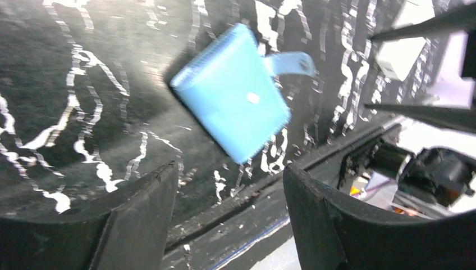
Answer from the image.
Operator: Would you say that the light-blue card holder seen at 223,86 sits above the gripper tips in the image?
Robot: Yes.
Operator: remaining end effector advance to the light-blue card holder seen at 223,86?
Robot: Roughly 2.7in ahead of the tips.
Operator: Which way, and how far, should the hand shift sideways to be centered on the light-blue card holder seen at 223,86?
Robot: That's 0.2in to the left.
